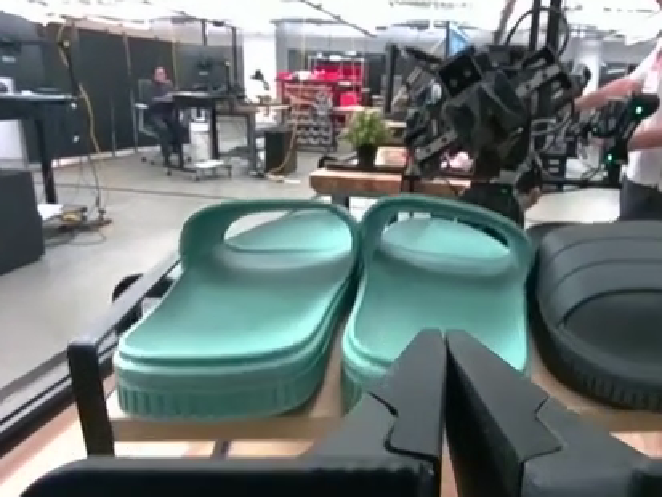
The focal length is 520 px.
**Question:** Work out which of the spot at pixel (x=300, y=167) and the teal slides located at (x=321, y=300) is closer to the camera.
a. the teal slides located at (x=321, y=300)
b. the spot at pixel (x=300, y=167)
**Answer:** a

**Question:** Work out which of the spot at pixel (x=98, y=42) and the spot at pixel (x=619, y=414) is closer to the camera.
a. the spot at pixel (x=619, y=414)
b. the spot at pixel (x=98, y=42)
**Answer:** a

**Question:** Work out which of the spot at pixel (x=199, y=257) and the spot at pixel (x=606, y=476) is closer to the camera.
a. the spot at pixel (x=199, y=257)
b. the spot at pixel (x=606, y=476)
**Answer:** b

**Question:** Work out which of the spot at pixel (x=178, y=55) and the spot at pixel (x=201, y=390) is closer to the camera.
a. the spot at pixel (x=201, y=390)
b. the spot at pixel (x=178, y=55)
**Answer:** a

**Question:** How far off is the teal slides located at (x=321, y=300) from the spot at pixel (x=201, y=390)?
a. 0.09 metres
b. 0.22 metres
c. 0.05 metres
d. 0.14 metres
**Answer:** a

**Question:** Judging from the image, how far is the spot at pixel (x=300, y=167) from the spot at pixel (x=98, y=42)?
a. 1.28 metres
b. 5.93 metres
c. 3.56 metres
d. 2.13 metres
**Answer:** d

